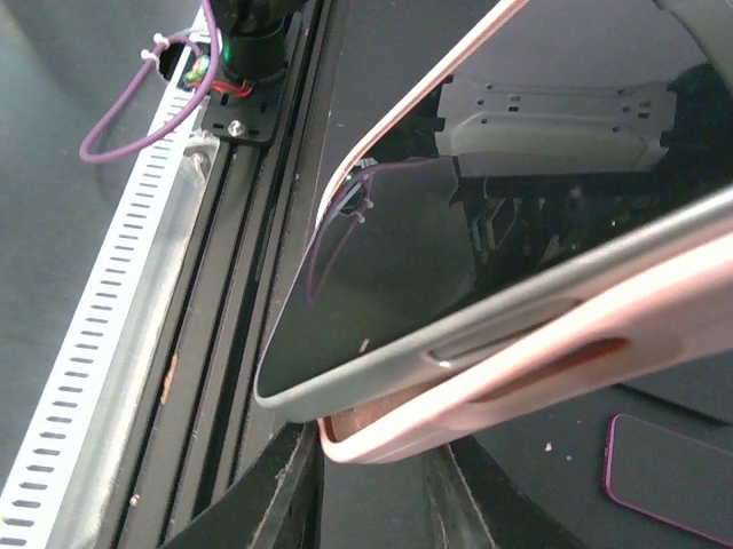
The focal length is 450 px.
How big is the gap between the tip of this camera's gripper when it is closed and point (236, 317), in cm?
30.1

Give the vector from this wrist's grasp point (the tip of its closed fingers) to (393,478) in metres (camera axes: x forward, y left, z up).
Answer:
(0.243, -0.021, -0.121)

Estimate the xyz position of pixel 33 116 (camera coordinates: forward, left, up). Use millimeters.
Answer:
(432, 320, 156)

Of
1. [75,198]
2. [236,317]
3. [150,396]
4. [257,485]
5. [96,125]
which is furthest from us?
[96,125]

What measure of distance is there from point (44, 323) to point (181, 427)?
0.142 meters

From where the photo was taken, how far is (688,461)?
1.195 feet

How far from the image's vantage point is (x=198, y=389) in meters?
0.350

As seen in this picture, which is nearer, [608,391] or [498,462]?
[498,462]

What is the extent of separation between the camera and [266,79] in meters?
0.462

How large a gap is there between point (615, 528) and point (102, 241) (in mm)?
482

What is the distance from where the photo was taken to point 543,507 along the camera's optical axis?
0.344 m

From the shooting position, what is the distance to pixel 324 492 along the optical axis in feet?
1.082

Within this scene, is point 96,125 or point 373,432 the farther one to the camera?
point 96,125

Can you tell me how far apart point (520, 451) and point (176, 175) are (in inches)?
15.39

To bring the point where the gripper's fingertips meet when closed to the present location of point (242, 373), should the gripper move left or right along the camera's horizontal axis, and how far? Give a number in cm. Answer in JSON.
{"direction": "left", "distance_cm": 9.9}

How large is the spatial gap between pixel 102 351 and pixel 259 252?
5.85 inches

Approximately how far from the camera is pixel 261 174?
43.7 centimetres

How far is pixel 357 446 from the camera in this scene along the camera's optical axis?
0.073m

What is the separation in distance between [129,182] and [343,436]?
1.360 feet

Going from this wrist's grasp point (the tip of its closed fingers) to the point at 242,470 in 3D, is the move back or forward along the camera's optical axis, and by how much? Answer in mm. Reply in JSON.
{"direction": "forward", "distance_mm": 235}

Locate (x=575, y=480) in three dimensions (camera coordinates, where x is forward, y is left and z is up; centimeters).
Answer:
(35.4, -17.1, -16.4)

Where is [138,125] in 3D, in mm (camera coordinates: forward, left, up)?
(443, 223, 150)

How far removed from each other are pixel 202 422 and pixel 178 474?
0.126ft

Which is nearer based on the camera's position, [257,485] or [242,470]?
[257,485]

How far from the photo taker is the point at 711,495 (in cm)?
35.5

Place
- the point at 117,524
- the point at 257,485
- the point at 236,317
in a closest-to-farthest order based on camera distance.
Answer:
the point at 257,485 → the point at 117,524 → the point at 236,317

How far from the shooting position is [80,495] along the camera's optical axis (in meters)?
0.310
